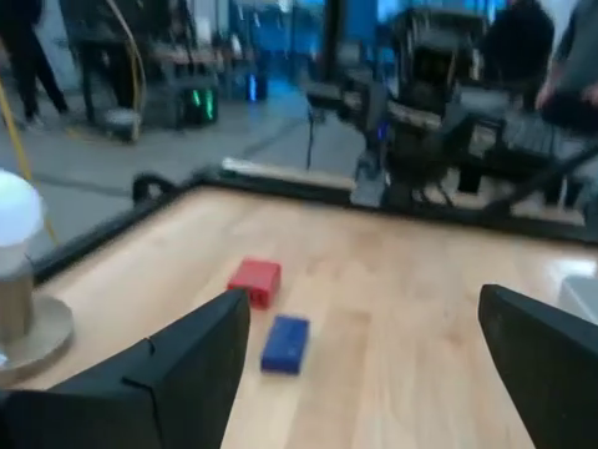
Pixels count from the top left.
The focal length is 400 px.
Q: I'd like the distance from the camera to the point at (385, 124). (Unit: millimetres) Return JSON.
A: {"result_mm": 450}
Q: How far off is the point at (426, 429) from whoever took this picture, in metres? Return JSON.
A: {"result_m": 0.303}
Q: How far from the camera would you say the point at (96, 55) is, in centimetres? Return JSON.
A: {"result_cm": 431.7}
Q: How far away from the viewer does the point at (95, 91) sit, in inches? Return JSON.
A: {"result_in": 176.6}
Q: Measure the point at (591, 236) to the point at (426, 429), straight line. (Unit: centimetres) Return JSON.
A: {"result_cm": 52.2}
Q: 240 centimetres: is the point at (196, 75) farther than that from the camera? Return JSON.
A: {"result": true}
